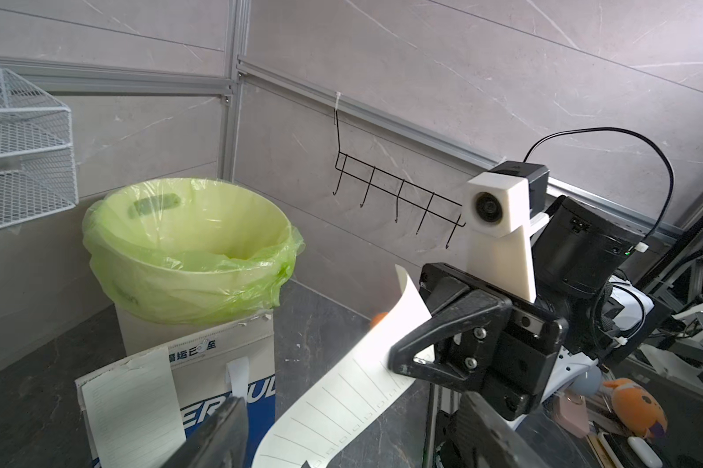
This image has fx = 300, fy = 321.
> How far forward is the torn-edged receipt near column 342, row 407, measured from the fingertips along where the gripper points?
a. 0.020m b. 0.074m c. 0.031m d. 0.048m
d. 0.048m
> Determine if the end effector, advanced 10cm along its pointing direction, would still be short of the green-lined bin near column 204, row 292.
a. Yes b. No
a. Yes
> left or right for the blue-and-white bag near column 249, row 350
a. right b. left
b. left
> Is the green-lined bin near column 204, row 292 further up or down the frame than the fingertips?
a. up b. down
a. up
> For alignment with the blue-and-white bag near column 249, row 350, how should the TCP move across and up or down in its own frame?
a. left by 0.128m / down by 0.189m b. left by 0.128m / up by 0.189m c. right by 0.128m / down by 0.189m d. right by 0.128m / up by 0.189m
a. left by 0.128m / down by 0.189m
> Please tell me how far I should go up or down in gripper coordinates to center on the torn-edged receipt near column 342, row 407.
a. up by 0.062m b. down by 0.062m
b. down by 0.062m
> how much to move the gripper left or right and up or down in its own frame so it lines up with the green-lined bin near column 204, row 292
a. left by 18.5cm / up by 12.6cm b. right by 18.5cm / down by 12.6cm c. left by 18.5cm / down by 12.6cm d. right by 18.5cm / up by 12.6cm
c. left by 18.5cm / down by 12.6cm
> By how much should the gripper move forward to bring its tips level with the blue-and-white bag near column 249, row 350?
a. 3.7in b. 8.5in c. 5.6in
b. 8.5in
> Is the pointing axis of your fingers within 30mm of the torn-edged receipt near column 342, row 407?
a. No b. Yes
a. No
